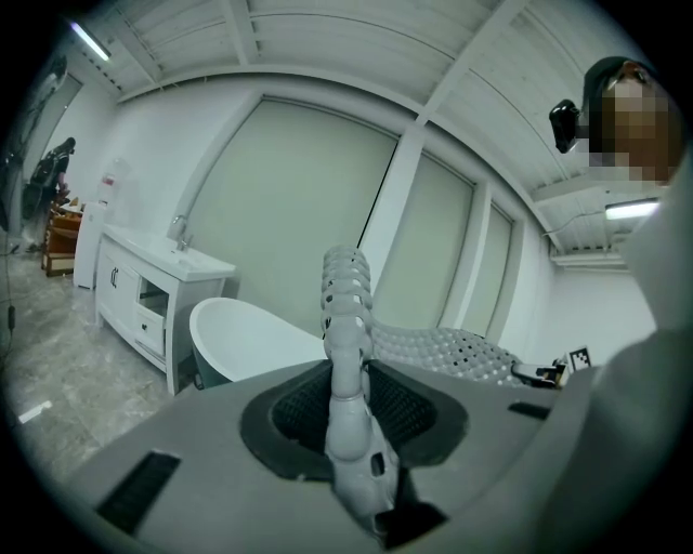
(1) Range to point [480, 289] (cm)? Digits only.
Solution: 151.3
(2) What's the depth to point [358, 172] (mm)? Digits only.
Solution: 1277
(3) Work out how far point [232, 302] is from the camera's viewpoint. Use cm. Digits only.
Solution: 83.4
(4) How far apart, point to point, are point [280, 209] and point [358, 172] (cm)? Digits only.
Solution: 73.5
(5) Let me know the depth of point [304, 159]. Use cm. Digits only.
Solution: 120.6
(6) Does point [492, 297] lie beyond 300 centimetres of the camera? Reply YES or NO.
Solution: NO.
